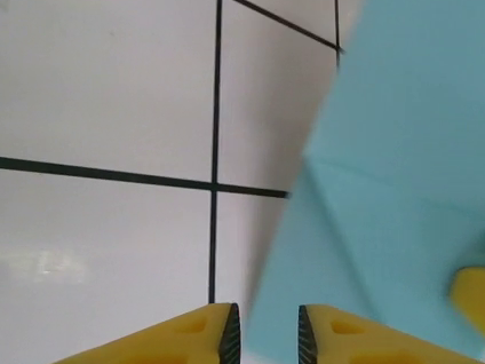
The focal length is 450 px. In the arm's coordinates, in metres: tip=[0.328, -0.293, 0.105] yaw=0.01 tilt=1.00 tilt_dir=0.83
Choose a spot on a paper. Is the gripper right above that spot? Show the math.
Paper: pixel (448, 145)
Spot straight below the gripper: (70, 294)
Error right in the picture ≈ 0.108 m
Error up in the picture ≈ 0.057 m
Picture right, in the arm's axes = (cos(yaw), sin(yaw)) = (cos(0.01), sin(0.01)) = (1.000, 0.010)
Picture up, in the arm's axes = (-sin(yaw), cos(yaw)) = (-0.010, 1.000)
Move = error right · picture right + error up · picture up = 0.108 · (1.000, 0.010) + 0.057 · (-0.010, 1.000) = (0.107, 0.058) m
Goal = tip + move = (0.328, -0.293) + (0.107, 0.058) = (0.435, -0.235) m
Length of the move = √(0.107² + 0.058²) = 0.122 m
Lined up (within 0.02 m)? 0.122 ≥ 0.02, so no
